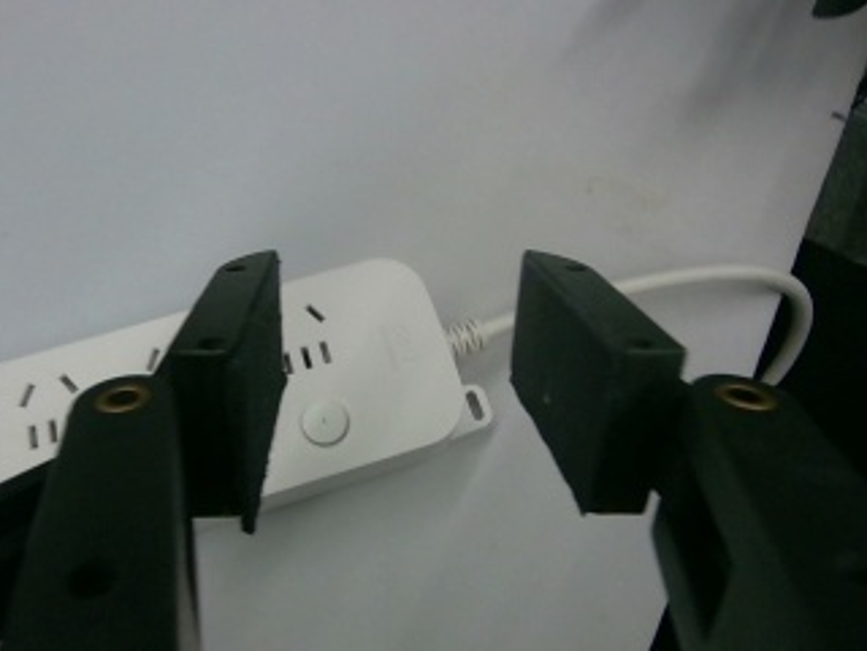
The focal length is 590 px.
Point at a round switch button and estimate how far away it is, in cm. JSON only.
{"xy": [326, 421], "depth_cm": 18.6}
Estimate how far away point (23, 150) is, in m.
0.265
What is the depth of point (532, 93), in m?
0.270
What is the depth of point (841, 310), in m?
0.312
